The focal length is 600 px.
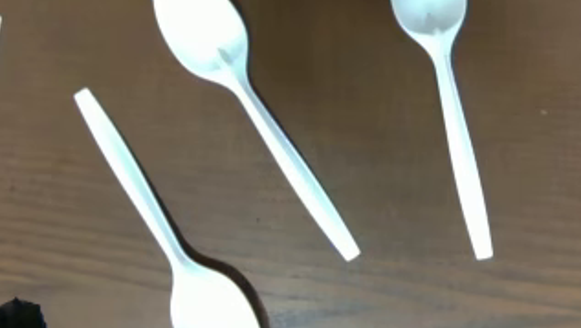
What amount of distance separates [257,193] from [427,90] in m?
0.100

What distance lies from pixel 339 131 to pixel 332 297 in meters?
0.082

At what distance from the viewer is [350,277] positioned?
295 millimetres

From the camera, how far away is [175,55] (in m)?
0.305

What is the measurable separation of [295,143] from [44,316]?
151 mm

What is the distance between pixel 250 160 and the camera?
0.301m

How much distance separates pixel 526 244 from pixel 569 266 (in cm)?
2.3

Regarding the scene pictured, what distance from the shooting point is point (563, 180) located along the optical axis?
289 millimetres

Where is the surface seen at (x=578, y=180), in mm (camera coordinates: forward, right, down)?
(289, 143, 8)

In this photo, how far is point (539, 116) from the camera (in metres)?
0.291

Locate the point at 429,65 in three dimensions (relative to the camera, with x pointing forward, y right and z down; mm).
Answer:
(296, 71, -50)

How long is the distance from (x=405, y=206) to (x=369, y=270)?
0.036m

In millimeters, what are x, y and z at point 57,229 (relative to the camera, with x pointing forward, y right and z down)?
(307, -116, 33)

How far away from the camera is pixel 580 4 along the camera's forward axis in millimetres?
291

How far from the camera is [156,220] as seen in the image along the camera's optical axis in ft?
0.994

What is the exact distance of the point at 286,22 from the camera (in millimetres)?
302

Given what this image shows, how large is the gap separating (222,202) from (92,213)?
0.216 ft

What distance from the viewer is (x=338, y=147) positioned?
0.298 m
